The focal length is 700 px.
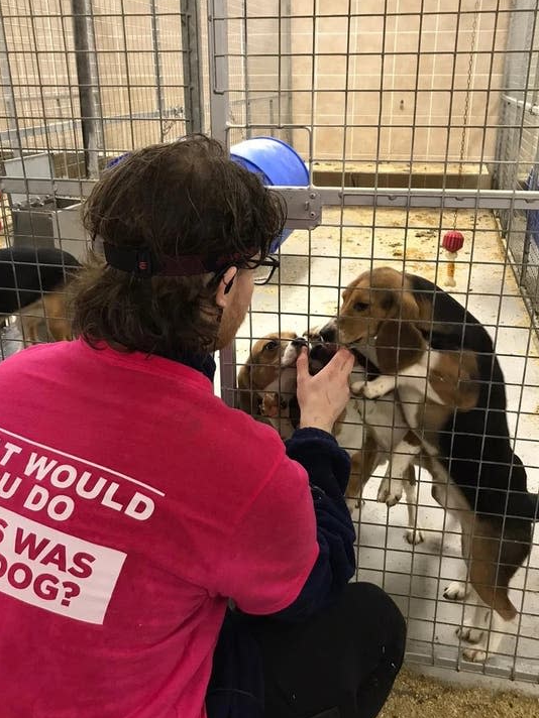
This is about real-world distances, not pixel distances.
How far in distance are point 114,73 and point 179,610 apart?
669cm

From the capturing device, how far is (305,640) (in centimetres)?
135

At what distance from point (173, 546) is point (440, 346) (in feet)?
4.41

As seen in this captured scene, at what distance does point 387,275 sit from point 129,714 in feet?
4.79

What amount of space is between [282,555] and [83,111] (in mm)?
2599

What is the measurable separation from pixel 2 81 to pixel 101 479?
5301 mm

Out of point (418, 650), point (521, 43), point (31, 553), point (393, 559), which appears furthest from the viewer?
point (521, 43)

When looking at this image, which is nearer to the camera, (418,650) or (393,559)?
(418,650)

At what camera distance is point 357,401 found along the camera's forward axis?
2.39 metres

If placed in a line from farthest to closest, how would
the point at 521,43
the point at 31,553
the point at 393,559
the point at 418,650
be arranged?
the point at 521,43 > the point at 393,559 > the point at 418,650 > the point at 31,553

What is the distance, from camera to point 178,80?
207 inches

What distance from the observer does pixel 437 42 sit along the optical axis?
7.98 meters

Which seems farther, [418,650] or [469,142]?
[469,142]

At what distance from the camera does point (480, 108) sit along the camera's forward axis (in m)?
8.20

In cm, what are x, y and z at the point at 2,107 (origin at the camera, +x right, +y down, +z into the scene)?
(-254, -240, 665)

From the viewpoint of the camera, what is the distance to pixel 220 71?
61.8 inches

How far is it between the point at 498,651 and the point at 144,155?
178cm

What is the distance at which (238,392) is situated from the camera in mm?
2009

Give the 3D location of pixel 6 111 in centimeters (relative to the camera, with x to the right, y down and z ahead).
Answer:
(-224, -211, 595)

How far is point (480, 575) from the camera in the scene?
6.52 feet

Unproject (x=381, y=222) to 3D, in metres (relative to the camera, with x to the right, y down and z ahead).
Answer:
(1.08, -1.32, 6.77)

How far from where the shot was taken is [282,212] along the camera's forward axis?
1276 millimetres

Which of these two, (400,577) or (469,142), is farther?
(469,142)
